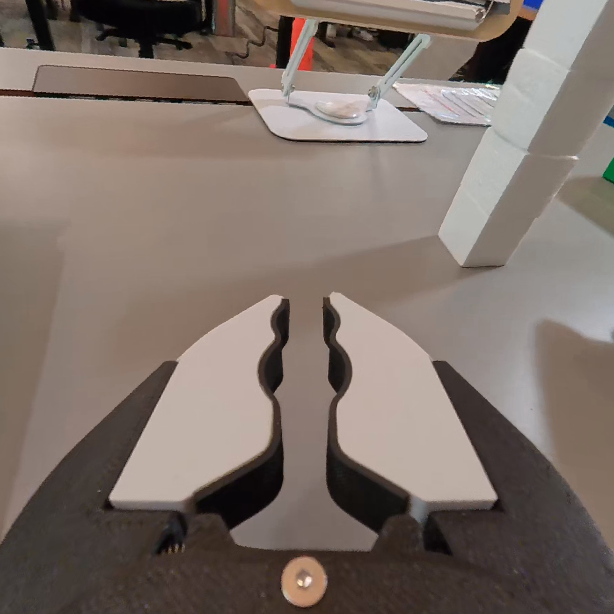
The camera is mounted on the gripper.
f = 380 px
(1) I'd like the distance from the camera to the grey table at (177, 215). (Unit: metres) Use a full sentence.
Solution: The grey table at (177, 215) lies at roughly 0.321 m from the camera.
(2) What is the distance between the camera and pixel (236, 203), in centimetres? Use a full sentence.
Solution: Pixel (236, 203) lies at roughly 34.9 cm from the camera.
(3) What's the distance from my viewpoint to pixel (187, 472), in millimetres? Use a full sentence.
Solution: In camera coordinates, pixel (187, 472) has a depth of 67 mm.
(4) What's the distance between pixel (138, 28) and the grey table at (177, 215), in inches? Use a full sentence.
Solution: The distance from pixel (138, 28) to the grey table at (177, 215) is 78.1 in.
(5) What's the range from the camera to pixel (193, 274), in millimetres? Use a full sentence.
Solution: The range from the camera to pixel (193, 274) is 274 mm.
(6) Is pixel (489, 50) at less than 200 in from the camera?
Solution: yep
